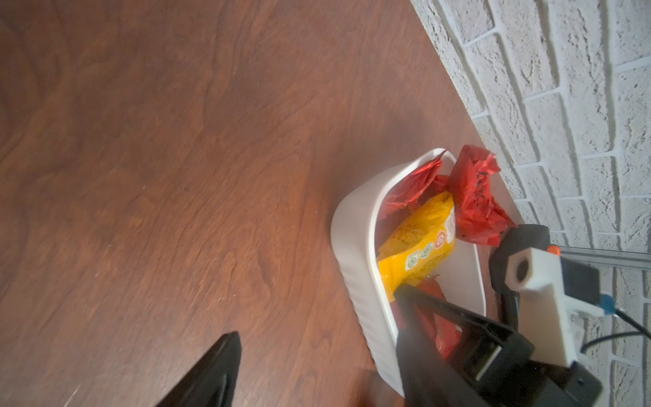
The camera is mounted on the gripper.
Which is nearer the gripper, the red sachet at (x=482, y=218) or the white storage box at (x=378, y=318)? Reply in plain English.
The white storage box is nearest.

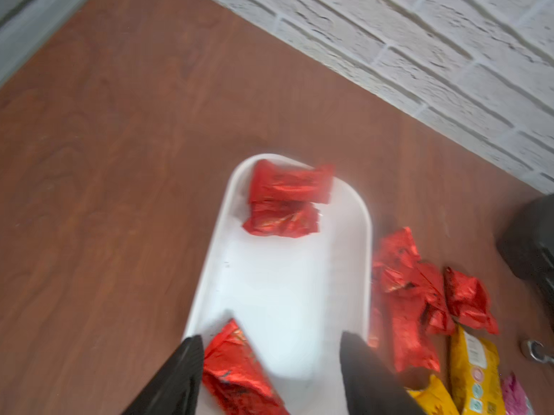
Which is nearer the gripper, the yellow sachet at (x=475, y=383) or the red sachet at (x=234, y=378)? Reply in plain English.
The red sachet is nearest.

